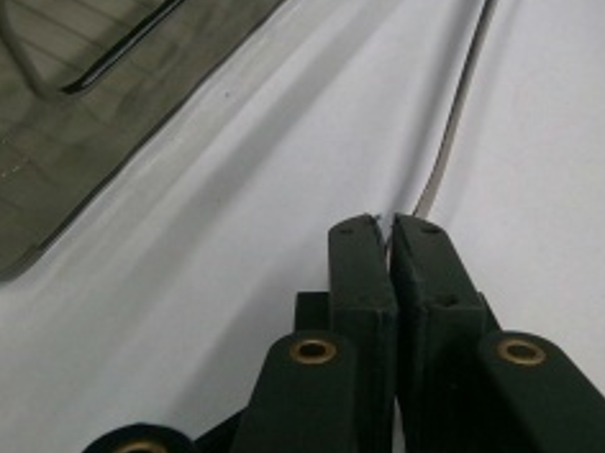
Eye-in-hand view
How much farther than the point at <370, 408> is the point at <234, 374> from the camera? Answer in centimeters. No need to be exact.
4

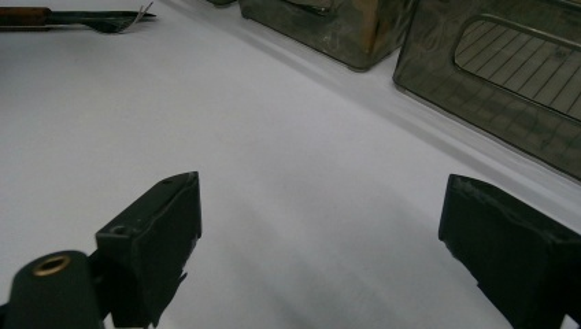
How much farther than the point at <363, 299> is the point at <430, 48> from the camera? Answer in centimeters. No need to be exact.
5

